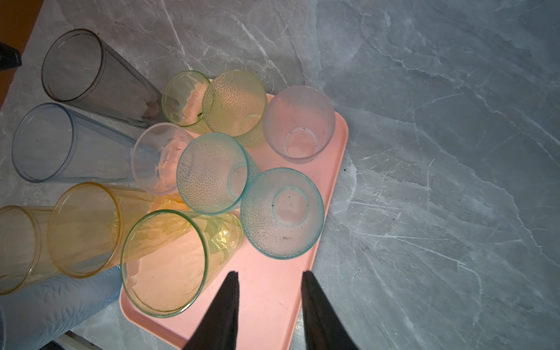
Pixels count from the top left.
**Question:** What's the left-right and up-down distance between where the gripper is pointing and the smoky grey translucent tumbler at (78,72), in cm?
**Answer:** 25.5 left, 8.1 up

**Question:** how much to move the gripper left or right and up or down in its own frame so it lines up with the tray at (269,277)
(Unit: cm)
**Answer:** 0.8 left, 17.2 down

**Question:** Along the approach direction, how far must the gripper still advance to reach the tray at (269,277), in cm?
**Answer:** 13.0

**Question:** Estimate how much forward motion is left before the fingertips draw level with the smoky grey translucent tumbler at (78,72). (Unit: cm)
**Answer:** 21.6

